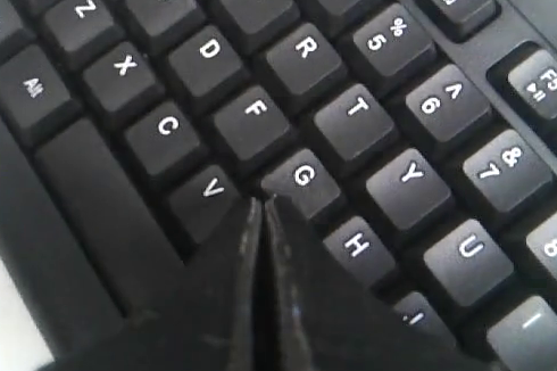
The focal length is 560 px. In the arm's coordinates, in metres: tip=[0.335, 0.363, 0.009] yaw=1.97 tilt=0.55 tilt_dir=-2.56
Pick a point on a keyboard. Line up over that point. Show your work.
Keyboard: at (143, 42)
Where the gripper would land: (263, 265)
Error right in the image ~ -0.031 m
Error up in the image ~ 0.053 m
Image right, in the arm's axes = (cos(yaw), sin(yaw)) = (cos(1.97), sin(1.97)) = (-0.389, 0.921)
Image up, in the arm's axes = (-sin(yaw), cos(yaw)) = (-0.921, -0.389)
Move = error right * image right + error up * image up = -0.031 * (-0.389, 0.921) + 0.053 * (-0.921, -0.389) = (-0.037, -0.049) m
Goal = tip + move = (0.335, 0.363) + (-0.037, -0.049) = (0.298, 0.314) m
Distance to move = sqrt((-0.037)**2 + (-0.049)**2) = 0.061 m
Lined up before the move (within 0.02 m)? 0.061 >= 0.02, so no
